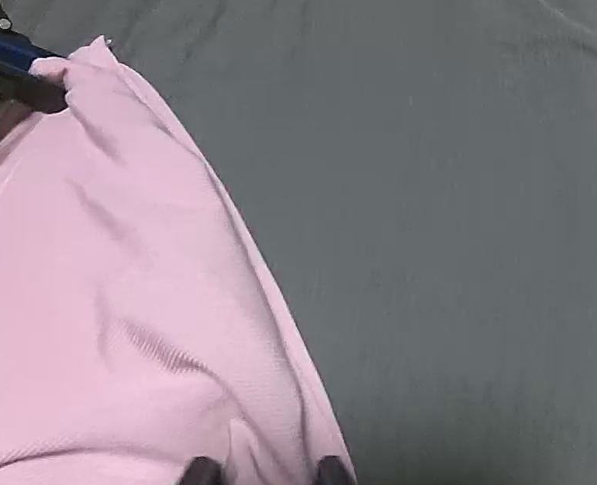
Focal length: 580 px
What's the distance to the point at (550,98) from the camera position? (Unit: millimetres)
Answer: 194 millimetres
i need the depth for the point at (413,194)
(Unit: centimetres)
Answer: 19.6 centimetres
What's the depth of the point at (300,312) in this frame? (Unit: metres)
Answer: 0.191 metres
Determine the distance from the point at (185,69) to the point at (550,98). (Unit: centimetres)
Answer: 16.5 centimetres
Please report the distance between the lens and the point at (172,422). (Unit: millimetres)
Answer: 149 millimetres
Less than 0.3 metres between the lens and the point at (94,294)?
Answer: yes
